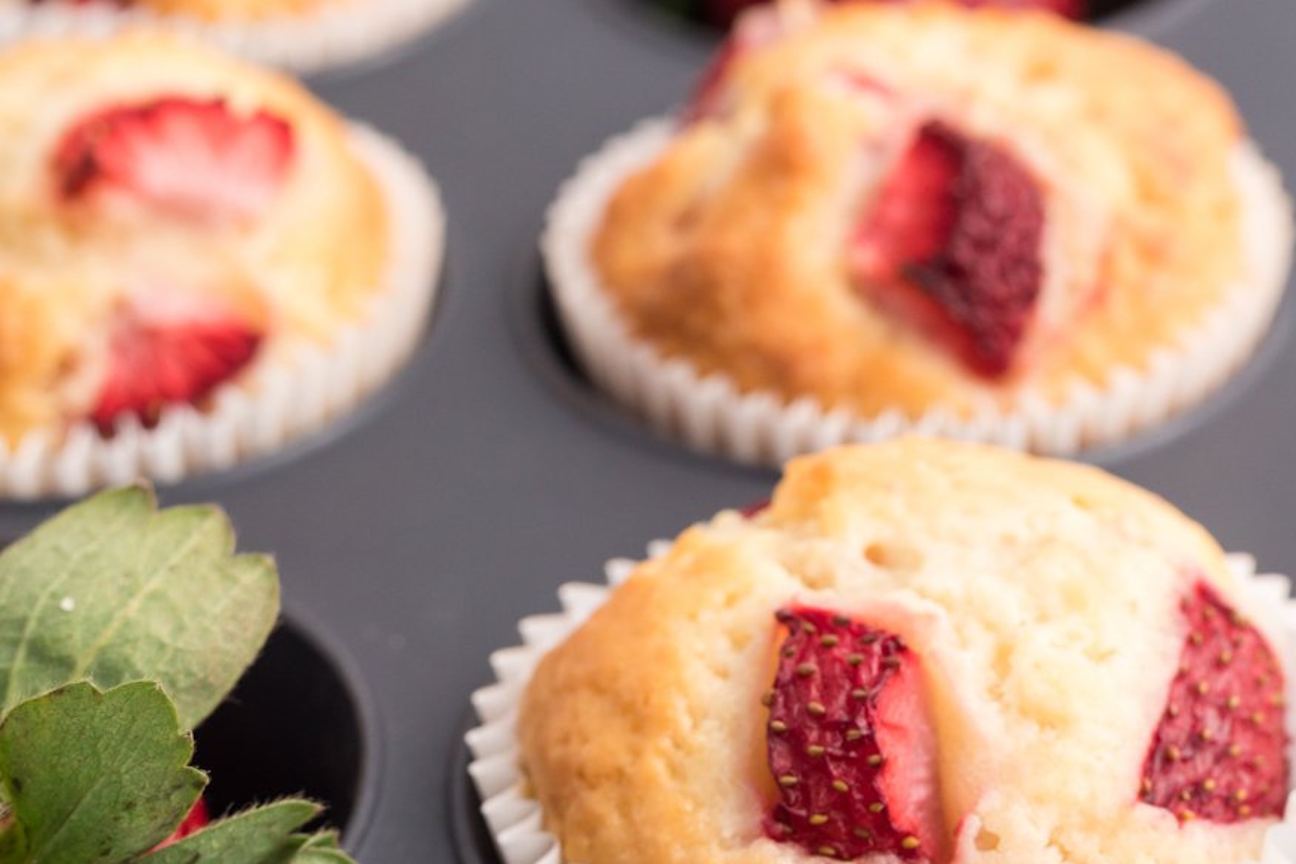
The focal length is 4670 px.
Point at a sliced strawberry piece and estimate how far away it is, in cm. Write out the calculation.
Pixel: (956, 246)
Endpoints: (932, 119), (980, 373)
Span in the image = √((980 - 932)² + (373 - 119)²) = 258 px
Real span ≈ 2.4 cm
Depth = focal length × real span / span in the image = 4670 × 2.4 / 258 = 43.4 cm
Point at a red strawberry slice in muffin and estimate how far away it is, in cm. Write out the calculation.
Pixel: (852, 741)
Endpoints: (821, 608), (879, 852)
Span in the image = √((879 - 821)² + (852 - 608)²) = 251 px
Real span ≈ 2.0 cm
Depth = focal length × real span / span in the image = 4670 × 2.0 / 251 = 37.2 cm
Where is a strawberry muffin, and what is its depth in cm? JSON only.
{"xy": [932, 736], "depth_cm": 37.3}
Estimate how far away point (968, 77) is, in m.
0.450
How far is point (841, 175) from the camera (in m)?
0.435
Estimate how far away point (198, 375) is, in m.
0.431
